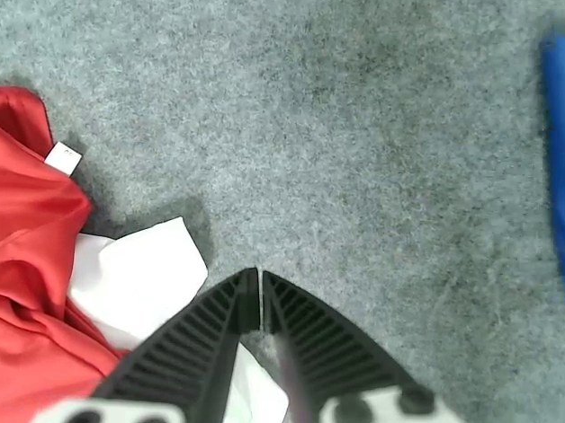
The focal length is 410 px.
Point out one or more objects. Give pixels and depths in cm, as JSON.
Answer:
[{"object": "white shirt", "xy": [139, 264], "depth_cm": 21.2}]

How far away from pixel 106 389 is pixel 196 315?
1.13 inches

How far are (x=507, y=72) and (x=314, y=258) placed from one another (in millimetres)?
143

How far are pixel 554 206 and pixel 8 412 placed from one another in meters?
0.29

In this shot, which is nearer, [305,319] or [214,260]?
[305,319]

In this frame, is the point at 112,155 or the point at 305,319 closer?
the point at 305,319

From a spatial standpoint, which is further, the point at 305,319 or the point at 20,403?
the point at 20,403

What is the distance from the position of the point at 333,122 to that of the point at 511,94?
9.4 centimetres

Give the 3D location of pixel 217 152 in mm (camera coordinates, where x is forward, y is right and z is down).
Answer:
(230, -37, -34)

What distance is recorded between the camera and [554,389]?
23.9 centimetres

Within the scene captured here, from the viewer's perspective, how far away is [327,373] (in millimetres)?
84

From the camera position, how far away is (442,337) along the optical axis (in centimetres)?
23.8

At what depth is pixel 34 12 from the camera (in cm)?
22.4

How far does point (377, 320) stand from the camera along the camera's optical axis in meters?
0.24

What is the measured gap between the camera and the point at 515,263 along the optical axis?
0.750 ft

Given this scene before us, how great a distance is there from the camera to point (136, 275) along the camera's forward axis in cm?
21.1

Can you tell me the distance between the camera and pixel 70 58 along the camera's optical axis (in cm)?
22.7

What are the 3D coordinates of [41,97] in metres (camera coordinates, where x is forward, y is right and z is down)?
(0.232, -0.137, -0.065)
